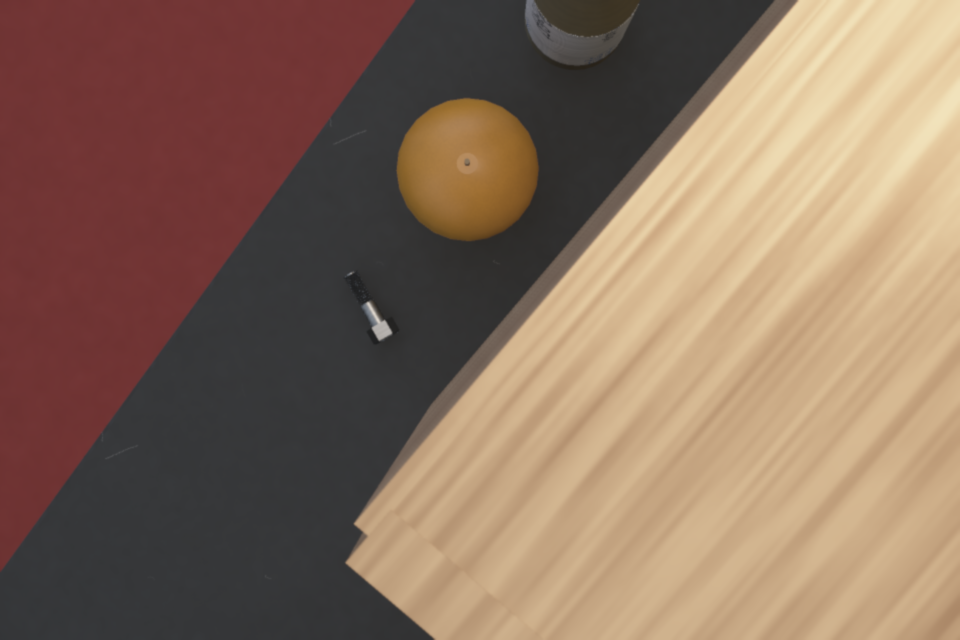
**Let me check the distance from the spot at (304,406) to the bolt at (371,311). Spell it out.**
six centimetres

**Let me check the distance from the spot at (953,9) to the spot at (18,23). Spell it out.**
one hundred forty-nine centimetres

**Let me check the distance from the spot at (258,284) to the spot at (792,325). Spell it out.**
fifty-two centimetres

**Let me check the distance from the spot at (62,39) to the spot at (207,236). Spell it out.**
twenty-five centimetres

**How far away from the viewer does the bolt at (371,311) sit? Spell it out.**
seventy-nine centimetres

